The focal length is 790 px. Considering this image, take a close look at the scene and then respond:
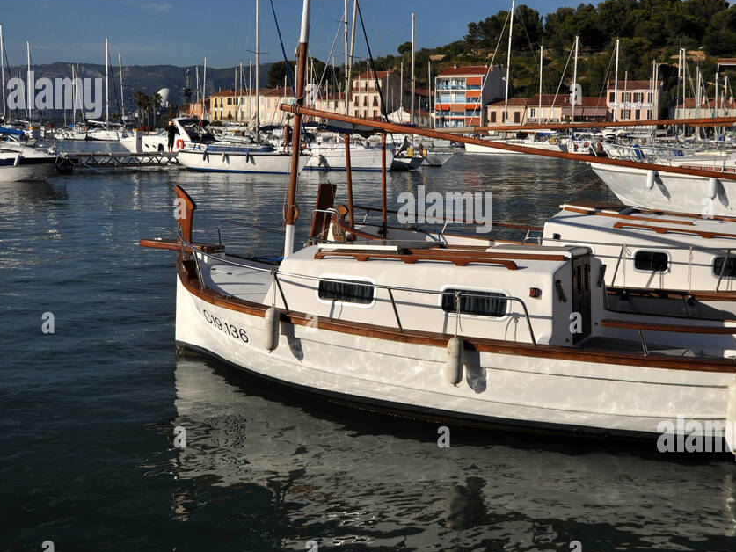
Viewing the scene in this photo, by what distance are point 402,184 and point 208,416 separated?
50.4 m

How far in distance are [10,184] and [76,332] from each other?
41.7m

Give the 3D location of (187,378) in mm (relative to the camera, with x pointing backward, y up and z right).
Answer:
(-16212, -2021, -3538)

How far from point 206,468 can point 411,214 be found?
1202 inches

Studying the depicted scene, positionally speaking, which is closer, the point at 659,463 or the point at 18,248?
the point at 659,463

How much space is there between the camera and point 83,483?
1165 centimetres

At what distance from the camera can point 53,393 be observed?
50.3 ft

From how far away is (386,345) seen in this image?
13207 millimetres

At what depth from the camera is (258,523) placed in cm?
1054

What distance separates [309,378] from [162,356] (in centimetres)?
460

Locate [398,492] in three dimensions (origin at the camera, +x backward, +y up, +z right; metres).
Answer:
(-11.29, -3.05, 0.45)

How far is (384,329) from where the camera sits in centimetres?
1332

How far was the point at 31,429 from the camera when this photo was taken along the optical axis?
13643 mm

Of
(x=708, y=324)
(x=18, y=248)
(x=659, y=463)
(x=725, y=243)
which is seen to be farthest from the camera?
(x=18, y=248)

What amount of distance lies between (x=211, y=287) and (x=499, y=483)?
8.32 metres

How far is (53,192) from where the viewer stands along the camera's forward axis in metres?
52.8

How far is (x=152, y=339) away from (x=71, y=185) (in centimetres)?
4364

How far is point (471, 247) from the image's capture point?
50.6ft

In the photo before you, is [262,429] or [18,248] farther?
[18,248]

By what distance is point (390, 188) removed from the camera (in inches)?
2388

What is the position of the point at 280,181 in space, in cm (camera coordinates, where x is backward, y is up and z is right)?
(-6579, 777, -705)

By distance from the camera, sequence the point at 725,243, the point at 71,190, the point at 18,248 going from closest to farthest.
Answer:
the point at 725,243, the point at 18,248, the point at 71,190

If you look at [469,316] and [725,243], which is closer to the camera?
[469,316]
